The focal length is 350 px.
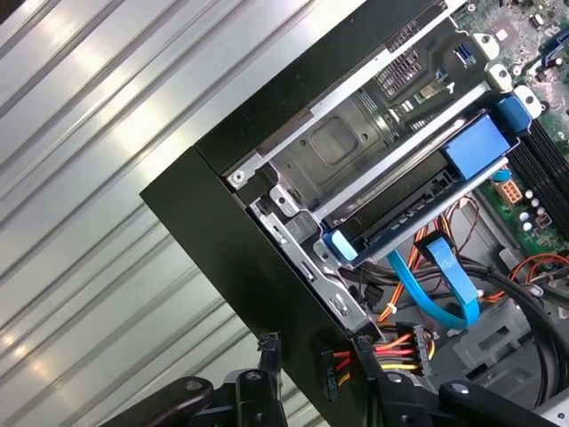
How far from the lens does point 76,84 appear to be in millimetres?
334

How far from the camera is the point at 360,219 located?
0.606 ft

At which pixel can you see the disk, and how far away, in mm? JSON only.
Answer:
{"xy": [413, 207], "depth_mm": 183}

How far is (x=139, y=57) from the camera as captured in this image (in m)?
0.329

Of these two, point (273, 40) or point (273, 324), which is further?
point (273, 40)

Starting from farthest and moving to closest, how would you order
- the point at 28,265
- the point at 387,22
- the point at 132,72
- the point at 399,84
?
the point at 28,265 → the point at 132,72 → the point at 399,84 → the point at 387,22

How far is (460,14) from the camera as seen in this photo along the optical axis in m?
0.299

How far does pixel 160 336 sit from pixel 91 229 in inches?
5.09

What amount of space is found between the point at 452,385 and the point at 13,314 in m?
0.422

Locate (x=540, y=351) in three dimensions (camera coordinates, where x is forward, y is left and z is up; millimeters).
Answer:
(231, -171, -89)

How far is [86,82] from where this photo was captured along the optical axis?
333 millimetres

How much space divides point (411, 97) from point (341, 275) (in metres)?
0.149

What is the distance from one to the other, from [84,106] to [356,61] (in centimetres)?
29.0

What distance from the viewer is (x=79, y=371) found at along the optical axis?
0.365 m

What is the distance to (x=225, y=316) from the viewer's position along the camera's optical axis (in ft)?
1.161

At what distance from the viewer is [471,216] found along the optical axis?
1.071 ft

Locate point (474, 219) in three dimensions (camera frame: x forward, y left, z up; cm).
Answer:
(32.7, -17.8, -0.1)

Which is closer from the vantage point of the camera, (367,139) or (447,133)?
(447,133)
